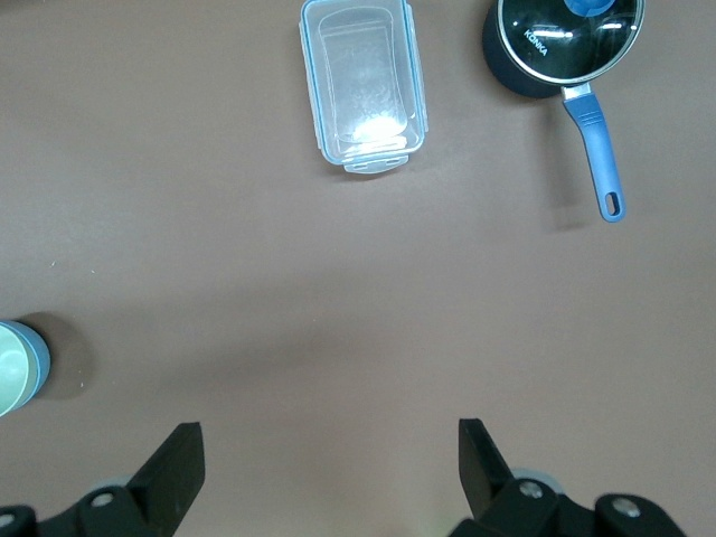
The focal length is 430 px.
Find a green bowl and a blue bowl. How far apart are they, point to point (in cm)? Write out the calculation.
Green bowl: pixel (10, 378), depth: about 60.5 cm
Blue bowl: pixel (41, 365), depth: about 62.3 cm
Gap in the image plane: about 3.4 cm
Depth gap = 62.3 - 60.5 = 1.8 cm
Total distance = sqrt(gap in the image plane^2 + depth gap^2) = sqrt(3.4^2 + 1.8^2) = 3.8 cm
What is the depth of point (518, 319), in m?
0.63
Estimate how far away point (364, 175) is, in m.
0.61
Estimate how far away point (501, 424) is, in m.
0.65
